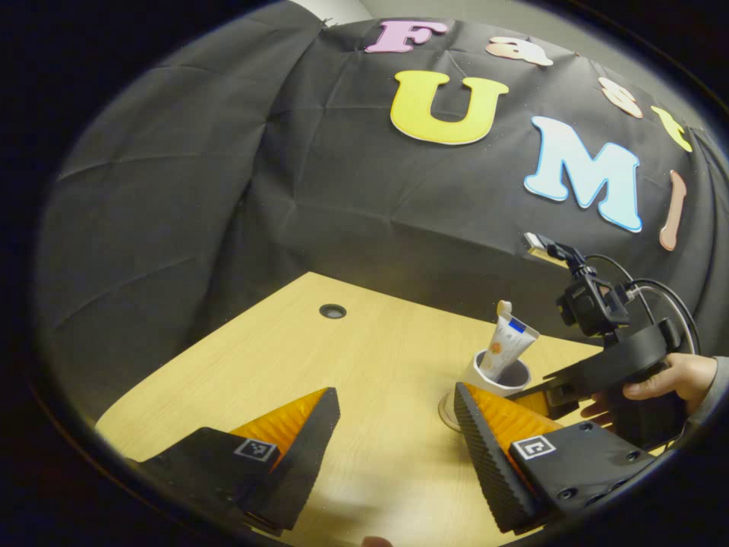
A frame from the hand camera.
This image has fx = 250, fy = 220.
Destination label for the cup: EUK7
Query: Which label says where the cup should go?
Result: The cup should go to the place labelled EUK7.
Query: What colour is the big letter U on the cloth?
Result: Yellow
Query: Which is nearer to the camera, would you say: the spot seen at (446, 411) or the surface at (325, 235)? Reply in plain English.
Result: The spot seen at (446, 411) is closest.
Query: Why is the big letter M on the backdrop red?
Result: The letter M is not red; it is light blue.
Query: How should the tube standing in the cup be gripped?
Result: Gently, without squeezing it hard
